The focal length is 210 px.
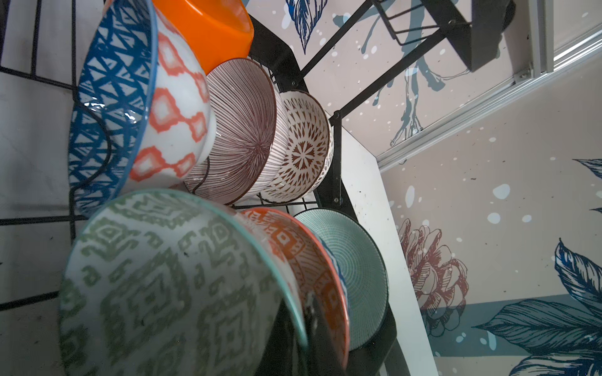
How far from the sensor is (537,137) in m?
0.471

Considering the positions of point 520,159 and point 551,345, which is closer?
point 551,345

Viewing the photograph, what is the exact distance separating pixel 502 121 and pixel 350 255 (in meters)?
0.615

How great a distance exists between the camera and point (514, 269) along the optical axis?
429mm

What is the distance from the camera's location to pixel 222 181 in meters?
0.198

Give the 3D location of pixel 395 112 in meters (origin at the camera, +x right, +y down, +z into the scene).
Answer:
(0.275, -0.195, 0.608)

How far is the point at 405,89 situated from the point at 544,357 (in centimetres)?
56.9

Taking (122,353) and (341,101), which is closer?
(122,353)

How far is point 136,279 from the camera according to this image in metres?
0.117

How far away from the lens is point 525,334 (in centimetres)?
39.2

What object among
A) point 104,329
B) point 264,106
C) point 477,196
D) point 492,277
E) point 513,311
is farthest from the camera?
point 477,196

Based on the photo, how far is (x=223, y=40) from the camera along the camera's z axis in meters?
0.177

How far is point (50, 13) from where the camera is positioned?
0.177 metres

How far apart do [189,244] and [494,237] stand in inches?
23.96

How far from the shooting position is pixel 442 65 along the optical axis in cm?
51.0

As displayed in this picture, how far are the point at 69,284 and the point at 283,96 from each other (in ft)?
0.686

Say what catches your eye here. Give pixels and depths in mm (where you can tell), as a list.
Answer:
- orange-patterned bowl (313, 266)
- green-patterned bowl (163, 286): 126 mm
- teal bowl (355, 270): 183 mm

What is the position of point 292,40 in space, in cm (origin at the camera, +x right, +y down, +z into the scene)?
(-1.6, -29.1, 45.7)
